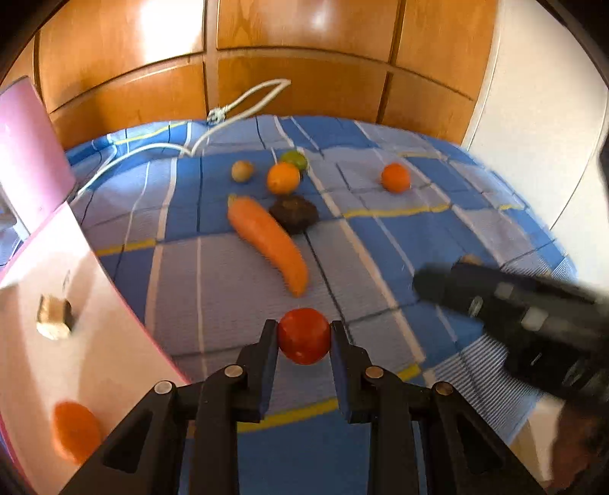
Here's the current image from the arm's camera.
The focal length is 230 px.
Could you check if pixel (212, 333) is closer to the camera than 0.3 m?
yes
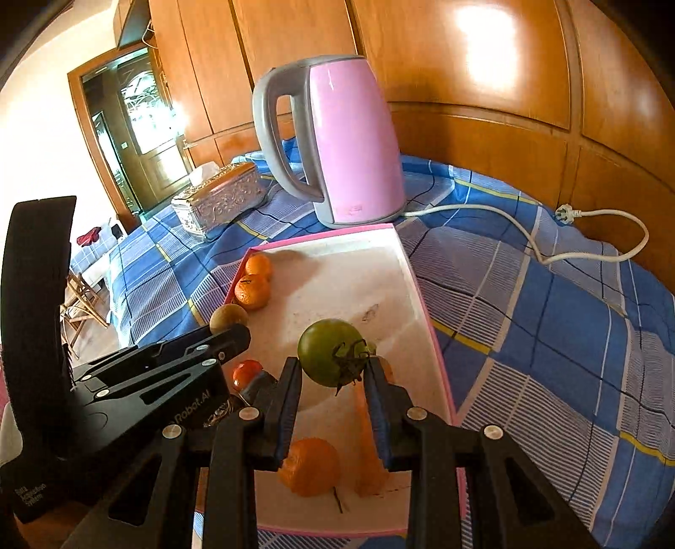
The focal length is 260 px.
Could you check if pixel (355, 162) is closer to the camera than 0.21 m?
no
